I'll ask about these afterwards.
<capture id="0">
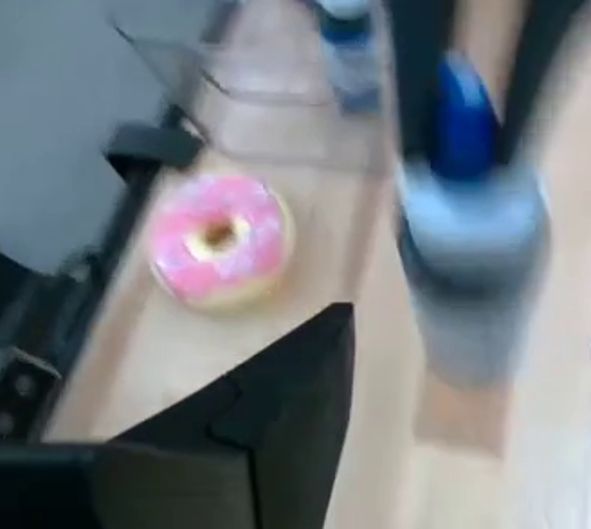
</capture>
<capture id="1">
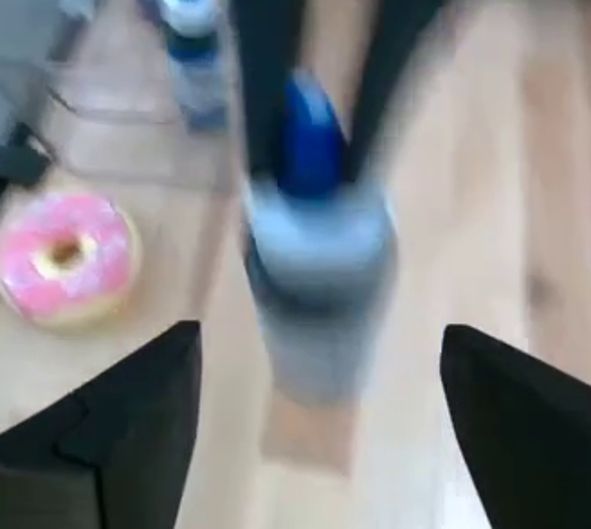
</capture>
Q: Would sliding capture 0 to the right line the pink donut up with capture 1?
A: no
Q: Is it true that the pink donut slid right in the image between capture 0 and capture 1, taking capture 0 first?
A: no
